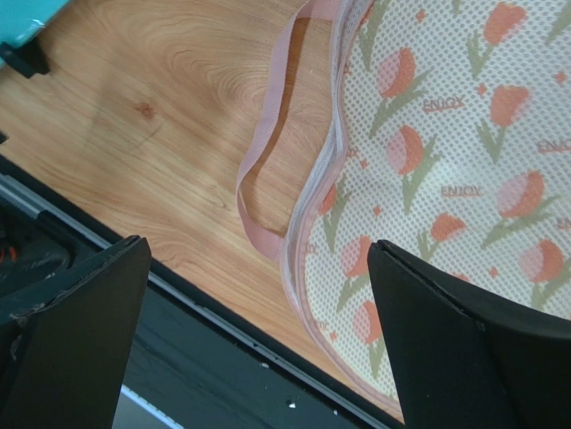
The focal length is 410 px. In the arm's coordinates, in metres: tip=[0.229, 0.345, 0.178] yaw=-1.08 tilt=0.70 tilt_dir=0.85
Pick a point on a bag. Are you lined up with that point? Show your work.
Bag: pixel (507, 142)
Where the gripper would land, going straight down: (317, 179)
Error right in the picture ≈ 0.110 m
Error up in the picture ≈ 0.025 m
Picture right, in the arm's axes = (cos(yaw), sin(yaw)) = (cos(-1.08), sin(-1.08)) = (0.471, -0.882)
Picture up, in the arm's axes = (-sin(yaw), cos(yaw)) = (0.882, 0.471)
Move = error right · picture right + error up · picture up = 0.110 · (0.471, -0.882) + 0.025 · (0.882, 0.471) = (0.074, -0.085) m
Goal = tip + move = (0.229, 0.345) + (0.074, -0.085) = (0.303, 0.260) m
Distance to move = √(0.074² + (-0.085)²) = 0.113 m
Lined up (within 0.02 m)? 0.113 ≥ 0.02, so no
